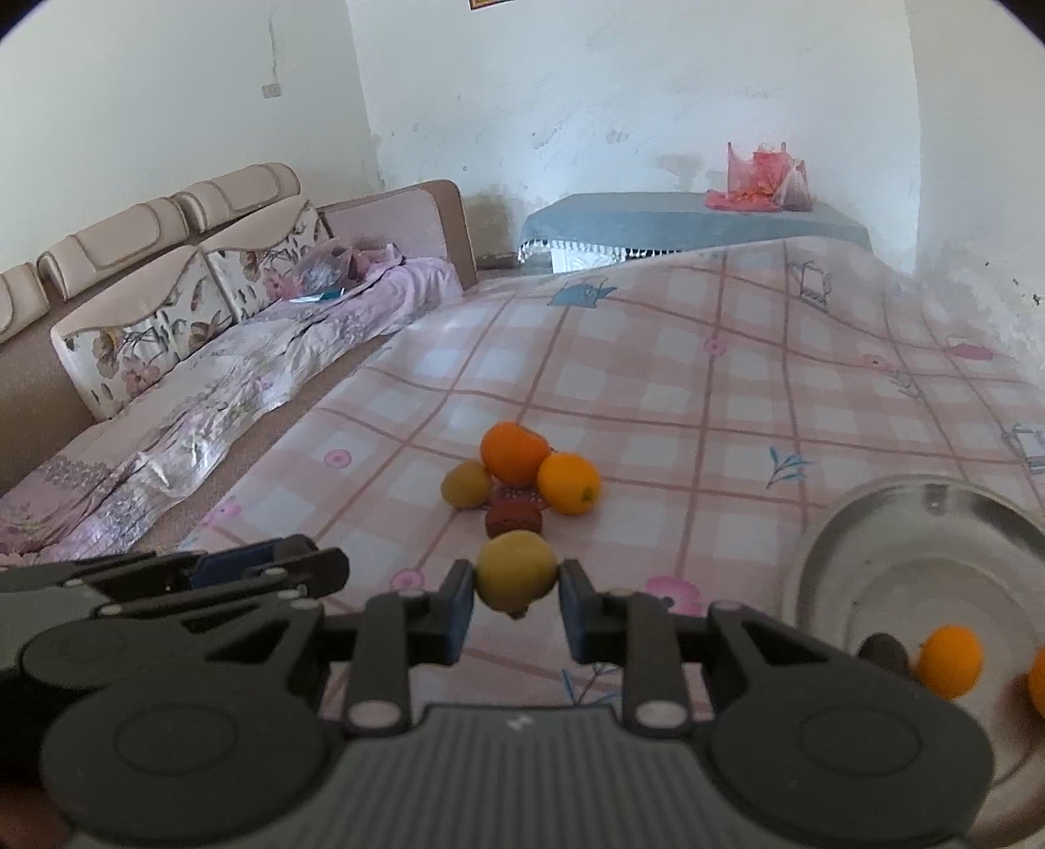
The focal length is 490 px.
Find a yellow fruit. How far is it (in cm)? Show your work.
Location: (516, 567)
Edge pixels: (488, 542), (538, 598)
Size in pixels = √((538 − 488)² + (598 − 542)²) = 75 px
Actual size ≈ 2.0 cm
Distance = focal length × actual size ÷ size in pixels = 490 × 2.0 ÷ 75 = 13.1 cm
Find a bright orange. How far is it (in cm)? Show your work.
Location: (513, 452)
Edge pixels: (483, 438), (538, 468)
Size in pixels = √((538 − 483)² + (468 − 438)²) = 63 px
Actual size ≈ 3.6 cm
Distance = focal length × actual size ÷ size in pixels = 490 × 3.6 ÷ 63 = 28.0 cm
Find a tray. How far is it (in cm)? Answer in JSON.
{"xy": [912, 555], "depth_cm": 18.9}
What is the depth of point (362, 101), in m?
2.08
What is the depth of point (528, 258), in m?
1.76
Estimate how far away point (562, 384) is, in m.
0.36
